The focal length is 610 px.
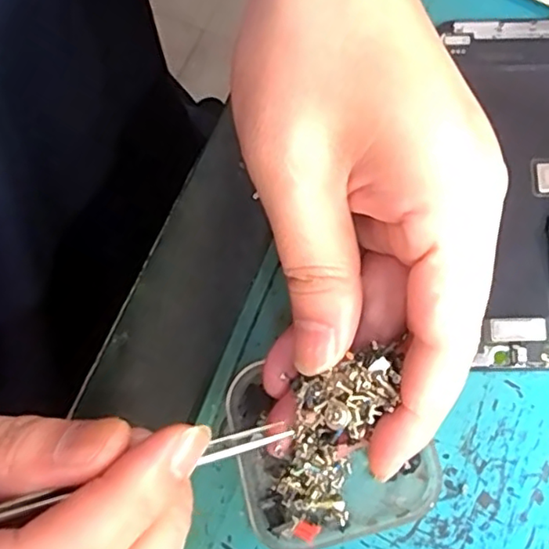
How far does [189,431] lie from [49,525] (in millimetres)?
36

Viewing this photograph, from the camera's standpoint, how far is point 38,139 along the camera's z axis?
0.267m

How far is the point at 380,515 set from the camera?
0.195 m

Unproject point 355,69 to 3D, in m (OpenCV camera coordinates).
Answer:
(0.021, -0.048, 0.148)

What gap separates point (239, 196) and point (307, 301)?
8.2 cm

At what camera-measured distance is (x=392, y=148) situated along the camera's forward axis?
0.144 m

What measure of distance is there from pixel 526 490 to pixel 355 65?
14.4 centimetres

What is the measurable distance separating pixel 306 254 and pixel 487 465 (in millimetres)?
99

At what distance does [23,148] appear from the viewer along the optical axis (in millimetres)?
260

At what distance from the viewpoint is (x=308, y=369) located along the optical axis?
170 millimetres

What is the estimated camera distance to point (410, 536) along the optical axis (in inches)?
7.55

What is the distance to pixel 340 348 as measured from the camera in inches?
6.64

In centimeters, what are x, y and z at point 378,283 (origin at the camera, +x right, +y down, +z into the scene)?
(3.2, 0.3, 18.0)

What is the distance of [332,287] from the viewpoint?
0.166 metres

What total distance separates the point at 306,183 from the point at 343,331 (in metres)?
0.042

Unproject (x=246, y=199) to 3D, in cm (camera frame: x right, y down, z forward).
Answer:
(-0.8, -2.8, 24.1)

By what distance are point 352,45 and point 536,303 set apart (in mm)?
112

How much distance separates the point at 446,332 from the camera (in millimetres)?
149
